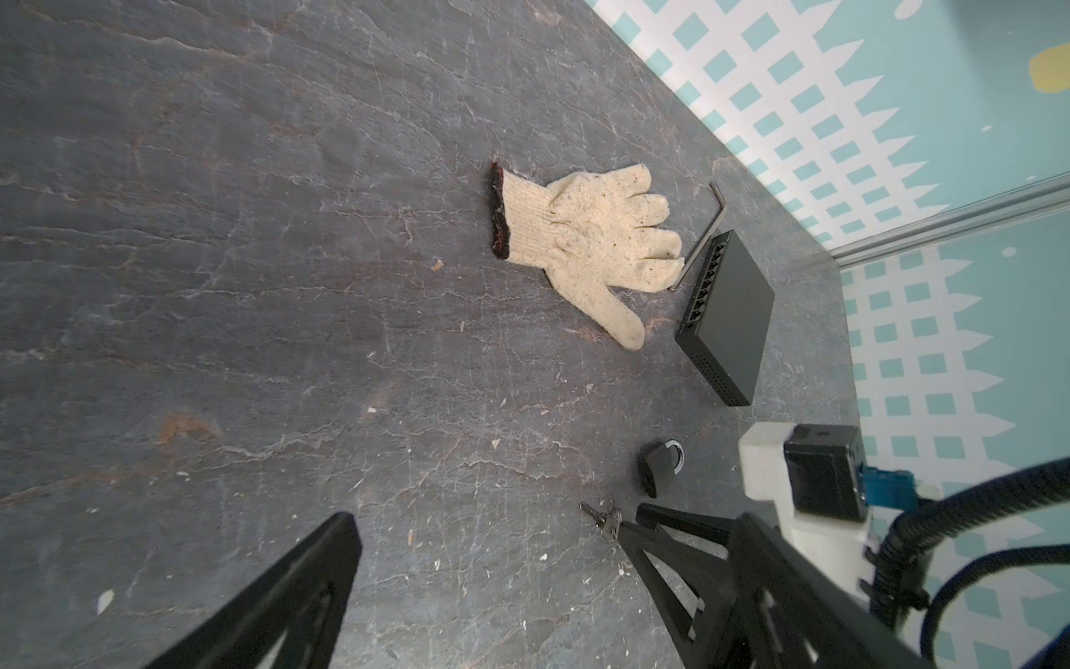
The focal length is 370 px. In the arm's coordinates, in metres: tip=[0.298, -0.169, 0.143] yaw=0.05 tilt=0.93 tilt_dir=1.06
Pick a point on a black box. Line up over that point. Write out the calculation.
Black box: at (722, 330)
Where the gripper would land: (392, 487)
Error right in the image ≈ 0.296 m
Error up in the image ≈ 0.117 m
Image right, in the arm's axes = (cos(yaw), sin(yaw)) = (cos(0.05), sin(0.05)) = (0.999, 0.050)
Image up, in the arm's axes = (-sin(yaw), cos(yaw)) = (-0.050, 0.999)
Move = error right × image right + error up × image up = 0.296 × (0.999, 0.050) + 0.117 × (-0.050, 0.999) = (0.290, 0.132) m
Goal = tip + move = (0.298, -0.169) + (0.290, 0.132) = (0.588, -0.037) m
Length of the move = √(0.290² + 0.132²) = 0.319 m
Lined up already (within 0.02 m)? 0.319 ≥ 0.02, so no
